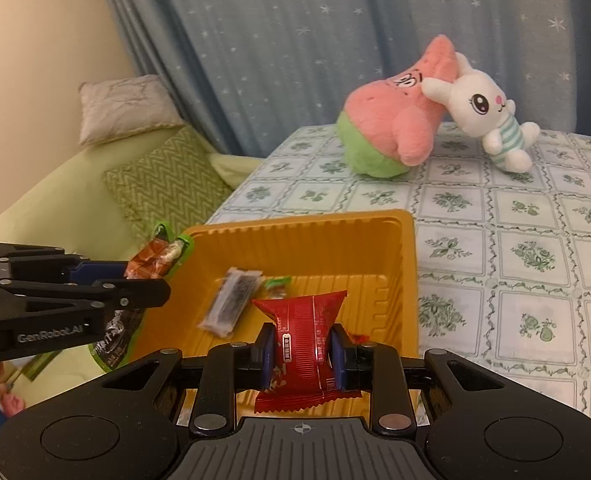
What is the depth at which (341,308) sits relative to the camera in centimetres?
30.6

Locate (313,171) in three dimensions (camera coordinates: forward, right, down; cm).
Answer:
(53.2, 3.1, -11.7)

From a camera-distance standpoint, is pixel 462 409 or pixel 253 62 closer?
pixel 462 409

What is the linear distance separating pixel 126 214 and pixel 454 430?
1.252m

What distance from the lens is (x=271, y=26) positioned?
30.87 inches

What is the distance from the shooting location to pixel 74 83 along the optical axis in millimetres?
1054

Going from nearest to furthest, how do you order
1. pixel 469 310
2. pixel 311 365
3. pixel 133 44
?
pixel 311 365 → pixel 469 310 → pixel 133 44

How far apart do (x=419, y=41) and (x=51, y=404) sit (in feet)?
2.624

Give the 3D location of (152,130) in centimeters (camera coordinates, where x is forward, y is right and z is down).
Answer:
(113.0, -57.8, -44.7)

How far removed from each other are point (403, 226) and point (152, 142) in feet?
3.760

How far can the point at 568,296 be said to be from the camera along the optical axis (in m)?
0.221

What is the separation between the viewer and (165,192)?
1077 mm

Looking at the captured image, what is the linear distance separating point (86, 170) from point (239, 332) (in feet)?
3.546

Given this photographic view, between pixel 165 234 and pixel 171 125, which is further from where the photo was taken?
pixel 171 125

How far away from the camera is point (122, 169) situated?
1.032 m

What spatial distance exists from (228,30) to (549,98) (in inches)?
38.71

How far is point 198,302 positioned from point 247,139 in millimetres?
1036

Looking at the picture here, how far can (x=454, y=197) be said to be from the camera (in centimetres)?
37.7

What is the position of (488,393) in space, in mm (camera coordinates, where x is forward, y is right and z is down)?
(58, 46, 36)

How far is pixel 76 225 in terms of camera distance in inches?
38.68

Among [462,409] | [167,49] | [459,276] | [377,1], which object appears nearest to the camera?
[462,409]

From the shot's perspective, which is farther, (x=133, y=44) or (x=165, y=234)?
(x=133, y=44)

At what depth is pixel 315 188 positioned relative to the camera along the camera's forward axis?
0.485m
